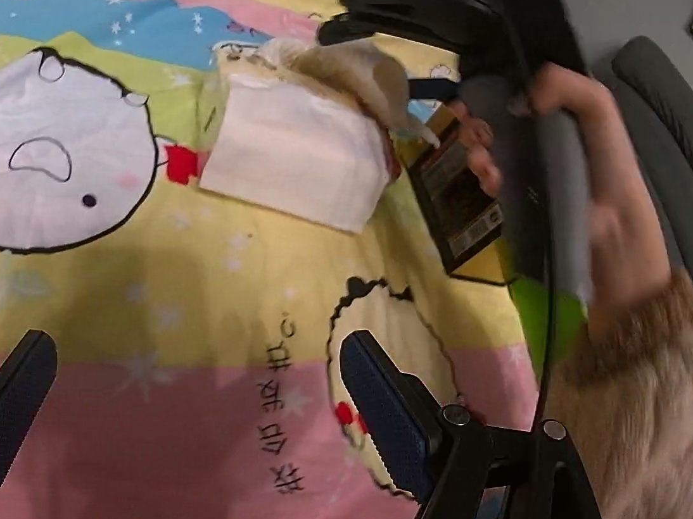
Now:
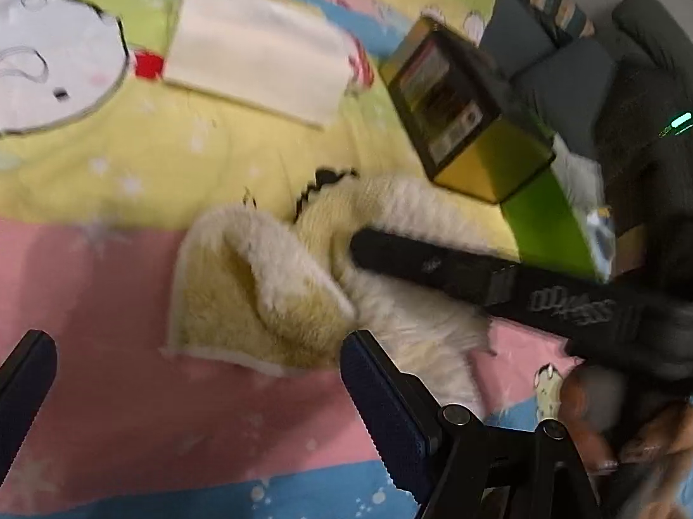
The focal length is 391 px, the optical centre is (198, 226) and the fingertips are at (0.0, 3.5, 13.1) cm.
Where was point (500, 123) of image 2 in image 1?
[521, 222]
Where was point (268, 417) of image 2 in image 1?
out of view
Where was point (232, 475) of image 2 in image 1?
out of view
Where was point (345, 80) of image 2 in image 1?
[380, 184]
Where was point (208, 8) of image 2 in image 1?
[250, 110]
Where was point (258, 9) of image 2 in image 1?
[299, 106]
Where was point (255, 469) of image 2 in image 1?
out of view
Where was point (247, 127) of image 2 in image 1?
[283, 240]
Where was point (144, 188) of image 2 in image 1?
[184, 320]
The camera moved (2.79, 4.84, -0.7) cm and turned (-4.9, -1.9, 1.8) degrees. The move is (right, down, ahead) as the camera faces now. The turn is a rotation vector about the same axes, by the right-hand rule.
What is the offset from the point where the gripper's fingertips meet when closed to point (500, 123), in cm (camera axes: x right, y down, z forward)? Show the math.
Same point in image 1: (521, 222)
Lens distortion: too large to triangulate
Depth ≈ 22.0 cm
Right of the camera ≈ 22.6 cm
Down from the camera ≈ -7.7 cm
Offset = (right, down, depth) - fingertips = (22.6, -7.7, 22.0) - (0.0, 3.5, 13.1) = (22.6, -11.2, 8.9) cm
Would the fingertips close on that exact spot? no
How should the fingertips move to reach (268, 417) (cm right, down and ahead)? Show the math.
Same point in image 1: out of view, so can't triangulate
Depth ≈ 14.5 cm
Right of the camera ≈ 2.9 cm
Down from the camera ≈ 7.8 cm
Offset = (right, down, depth) - fingertips = (2.9, 7.8, 14.5) - (0.0, 3.5, 13.1) = (2.9, 4.3, 1.4) cm
Would the fingertips close on that exact spot? no
